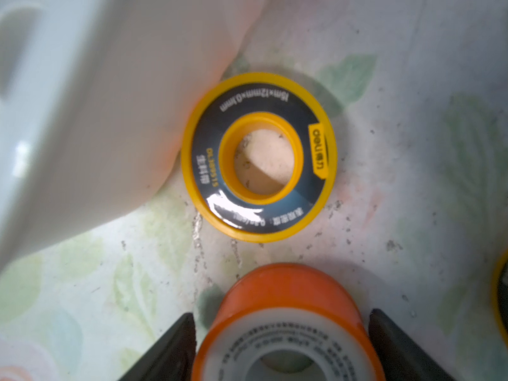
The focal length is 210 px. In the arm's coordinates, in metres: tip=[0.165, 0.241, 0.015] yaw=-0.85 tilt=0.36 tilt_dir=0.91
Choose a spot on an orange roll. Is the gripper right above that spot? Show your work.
Orange roll: pixel (285, 297)
Going straight down, the gripper lands at: (277, 319)
Offset right in the image ≈ 0.004 m
Offset up in the image ≈ 0.020 m
Image right, in the arm's axes = (cos(yaw), sin(yaw)) = (cos(-0.85), sin(-0.85)) = (0.660, -0.751)
Image up, in the arm's axes = (-sin(yaw), cos(yaw)) = (0.751, 0.660)
Move = offset right * image right + offset up * image up = 0.004 * (0.660, -0.751) + 0.020 * (0.751, 0.660) = (0.018, 0.010) m
Target = tip + move = (0.165, 0.241) + (0.018, 0.010) = (0.183, 0.251) m
Length of the move = sqrt(0.018^2 + 0.010^2) = 0.021 m
Lined up (within 0.02 m)? 0.021 >= 0.02, so no
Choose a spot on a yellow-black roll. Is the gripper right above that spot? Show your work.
Yellow-black roll: pixel (206, 165)
Going straight down, the gripper lands at: (277, 319)
Offset right in the image ≈ -0.024 m
Offset up in the image ≈ 0.062 m
Image right, in the arm's axes = (cos(yaw), sin(yaw)) = (cos(-0.85), sin(-0.85)) = (0.660, -0.751)
Image up, in the arm's axes = (-sin(yaw), cos(yaw)) = (0.751, 0.660)
Move = offset right * image right + offset up * image up = -0.024 * (0.660, -0.751) + 0.062 * (0.751, 0.660) = (0.031, 0.059) m
Target = tip + move = (0.165, 0.241) + (0.031, 0.059) = (0.196, 0.300) m
Length of the move = sqrt(0.031^2 + 0.059^2) = 0.067 m
Lined up (within 0.02 m)? 0.067 >= 0.02, so no
